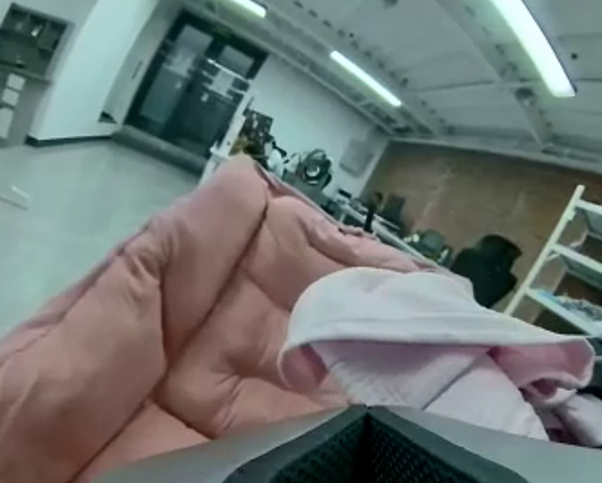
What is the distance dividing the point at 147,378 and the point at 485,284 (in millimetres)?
1582

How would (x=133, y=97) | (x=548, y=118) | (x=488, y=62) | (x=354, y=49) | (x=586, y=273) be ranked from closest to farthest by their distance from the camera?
(x=586, y=273)
(x=488, y=62)
(x=548, y=118)
(x=354, y=49)
(x=133, y=97)

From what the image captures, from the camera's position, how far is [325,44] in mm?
3576

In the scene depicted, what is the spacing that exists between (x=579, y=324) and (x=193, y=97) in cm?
625.2

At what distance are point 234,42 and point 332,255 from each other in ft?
18.90

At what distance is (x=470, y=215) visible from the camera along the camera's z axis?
323.2cm

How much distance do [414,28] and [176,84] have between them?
415.0cm

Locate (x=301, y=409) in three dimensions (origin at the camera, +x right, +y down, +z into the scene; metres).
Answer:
(-0.009, 0.319, 0.472)

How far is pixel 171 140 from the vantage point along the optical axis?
5.05m

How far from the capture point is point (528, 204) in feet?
8.26

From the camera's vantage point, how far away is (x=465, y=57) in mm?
2420

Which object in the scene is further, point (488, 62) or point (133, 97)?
point (133, 97)

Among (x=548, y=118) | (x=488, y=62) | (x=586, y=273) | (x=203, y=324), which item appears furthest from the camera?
(x=548, y=118)

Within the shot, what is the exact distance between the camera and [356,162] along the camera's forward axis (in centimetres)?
538.6

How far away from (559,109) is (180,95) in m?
5.76

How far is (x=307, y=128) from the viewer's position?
5202mm

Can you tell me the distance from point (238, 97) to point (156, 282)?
17.917 feet

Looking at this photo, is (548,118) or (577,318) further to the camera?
(548,118)

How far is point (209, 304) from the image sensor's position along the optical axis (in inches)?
19.83

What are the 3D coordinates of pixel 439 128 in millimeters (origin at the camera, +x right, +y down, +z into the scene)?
(2309, -2040, 4236)

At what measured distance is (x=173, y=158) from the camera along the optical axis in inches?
190.35

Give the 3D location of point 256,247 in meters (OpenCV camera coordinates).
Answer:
(-0.090, 0.012, 0.567)
